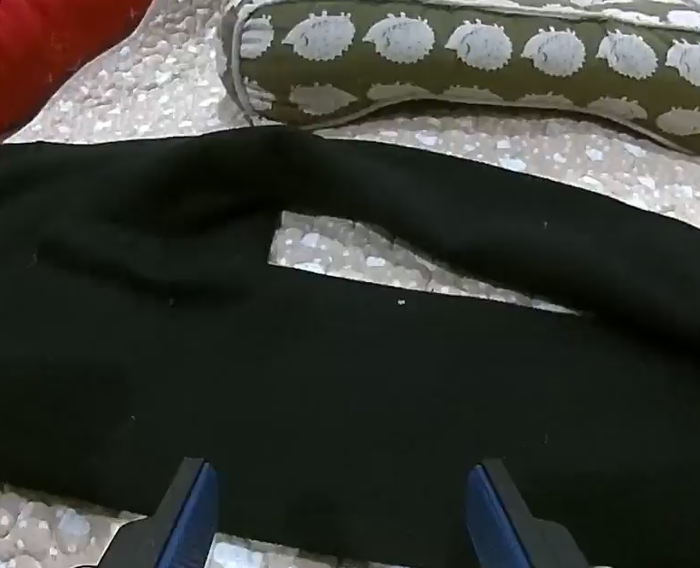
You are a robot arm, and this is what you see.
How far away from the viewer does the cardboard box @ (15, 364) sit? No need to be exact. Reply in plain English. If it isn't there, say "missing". missing
